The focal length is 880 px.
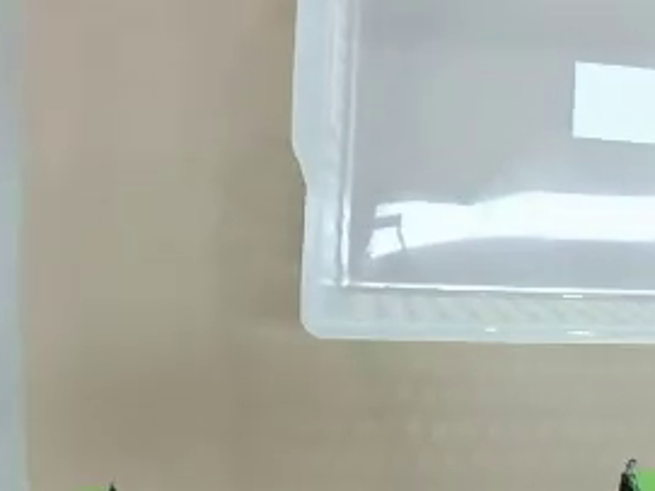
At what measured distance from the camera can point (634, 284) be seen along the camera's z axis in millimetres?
390

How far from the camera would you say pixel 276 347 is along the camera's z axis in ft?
1.289

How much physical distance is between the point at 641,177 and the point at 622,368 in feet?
0.293

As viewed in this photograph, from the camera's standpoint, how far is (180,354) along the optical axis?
0.394 meters

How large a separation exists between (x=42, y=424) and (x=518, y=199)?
246 mm

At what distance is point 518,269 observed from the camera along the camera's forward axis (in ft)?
1.282

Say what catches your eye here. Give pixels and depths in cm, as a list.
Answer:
- basket (615, 318): 34.3 cm

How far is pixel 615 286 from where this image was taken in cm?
39.0

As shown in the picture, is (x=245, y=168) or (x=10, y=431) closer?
(x=245, y=168)

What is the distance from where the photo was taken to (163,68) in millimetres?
391

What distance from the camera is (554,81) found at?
38.8 centimetres

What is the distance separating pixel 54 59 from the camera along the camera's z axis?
0.392 meters

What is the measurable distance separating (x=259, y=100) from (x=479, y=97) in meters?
0.099

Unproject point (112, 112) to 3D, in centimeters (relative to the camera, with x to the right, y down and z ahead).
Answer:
(-9.9, -6.1, 39.2)

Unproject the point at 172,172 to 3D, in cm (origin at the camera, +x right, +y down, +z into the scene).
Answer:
(-7.0, -3.3, 39.2)

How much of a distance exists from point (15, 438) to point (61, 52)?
101.6cm

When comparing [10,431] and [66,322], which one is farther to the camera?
[10,431]
